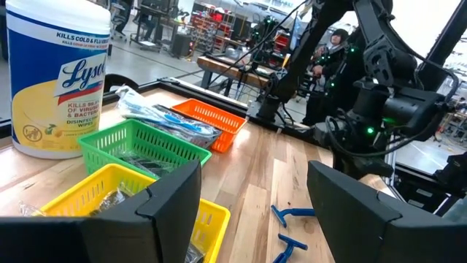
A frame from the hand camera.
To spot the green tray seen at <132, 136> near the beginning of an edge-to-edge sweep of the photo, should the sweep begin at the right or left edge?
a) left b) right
a
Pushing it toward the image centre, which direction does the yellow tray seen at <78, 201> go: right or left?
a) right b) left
a
